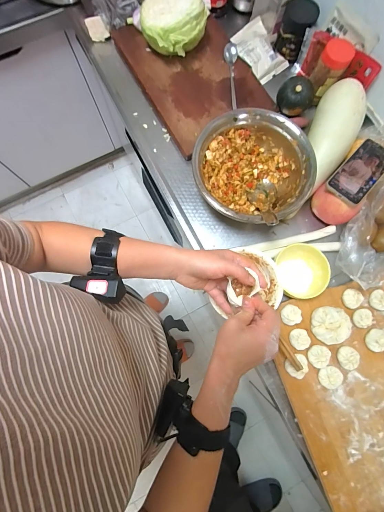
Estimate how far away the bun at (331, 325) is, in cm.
52.9
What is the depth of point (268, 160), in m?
0.539
